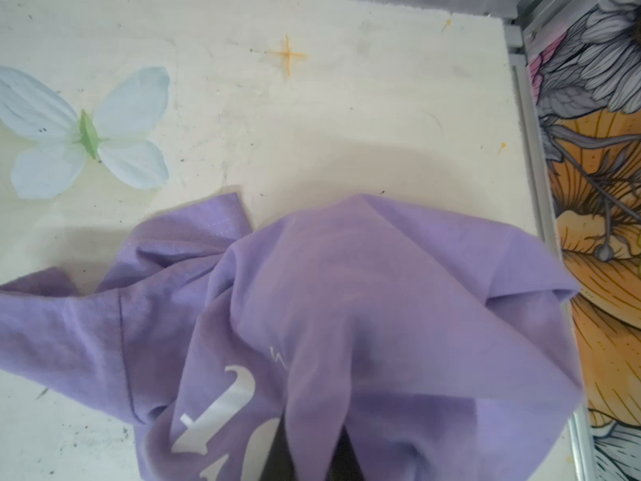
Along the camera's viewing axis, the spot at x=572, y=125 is 28.5 cm out.
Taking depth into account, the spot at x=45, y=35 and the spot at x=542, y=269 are 32.4 cm apart.
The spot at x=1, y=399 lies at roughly 13.8 cm from the camera.
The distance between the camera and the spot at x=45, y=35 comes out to 17.6 cm.
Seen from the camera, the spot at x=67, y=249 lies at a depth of 15.8 cm.
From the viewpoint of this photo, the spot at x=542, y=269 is 13.8 cm away.
